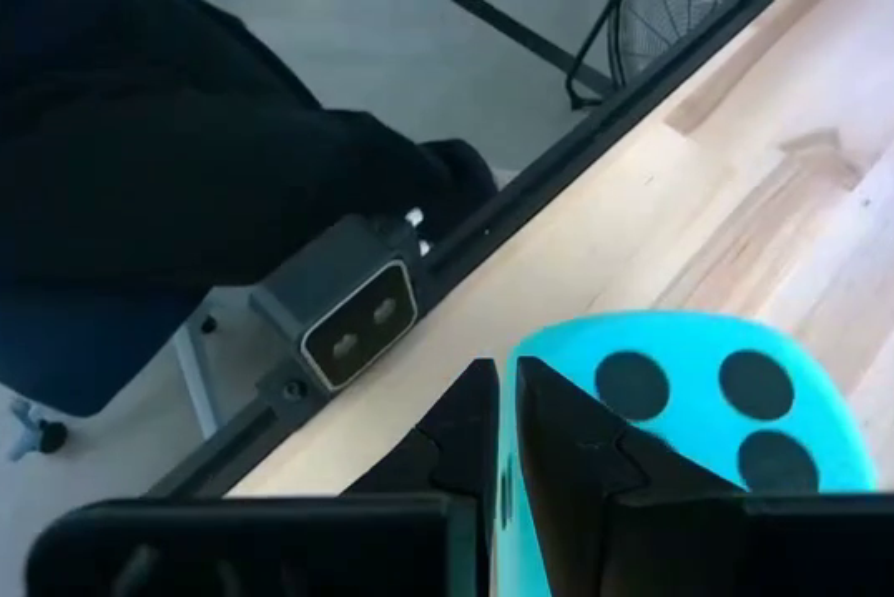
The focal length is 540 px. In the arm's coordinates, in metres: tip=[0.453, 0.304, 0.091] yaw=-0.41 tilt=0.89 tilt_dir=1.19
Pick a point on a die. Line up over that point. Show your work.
Die: at (700, 414)
Where the gripper would land: (506, 483)
Offset right in the picture ≈ 0.041 m
Offset up in the picture ≈ -0.002 m
Picture right, in the arm's axes = (cos(yaw), sin(yaw)) = (cos(-0.41), sin(-0.41)) = (0.917, -0.399)
Picture up, in the arm's axes = (-sin(yaw), cos(yaw)) = (0.399, 0.917)
Move = offset right × picture right + offset up × picture up = 0.041 × (0.917, -0.399) + (-0.002) × (0.399, 0.917) = (0.037, -0.018) m
Target = tip + move = (0.453, 0.304) + (0.037, -0.018) = (0.490, 0.286) m
Distance to move = √(0.037² + (-0.018)²) = 0.041 m
Already lined up (within 0.02 m)? 0.041 ≥ 0.02, so no
